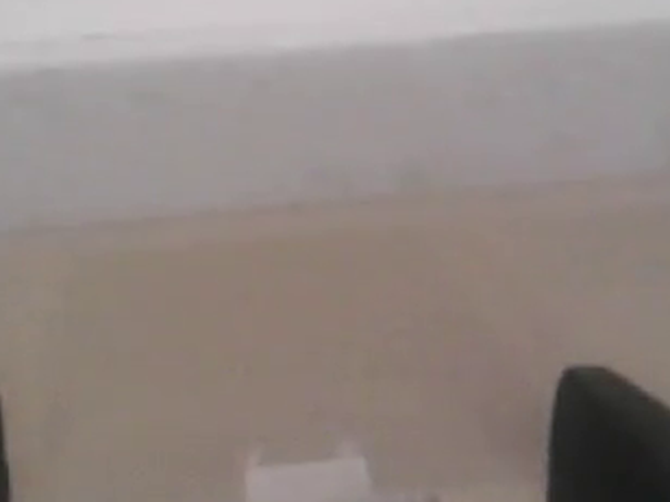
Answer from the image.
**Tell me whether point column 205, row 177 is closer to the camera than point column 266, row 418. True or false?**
true

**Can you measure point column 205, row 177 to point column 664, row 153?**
5.1 cm

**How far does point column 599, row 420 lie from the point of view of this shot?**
10.8 cm

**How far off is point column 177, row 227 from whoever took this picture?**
11.4 cm

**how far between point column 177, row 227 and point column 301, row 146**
1.6 cm

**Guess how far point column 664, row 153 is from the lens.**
12.0 cm

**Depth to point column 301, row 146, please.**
11.2 cm

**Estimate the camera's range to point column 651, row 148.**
12.0 cm

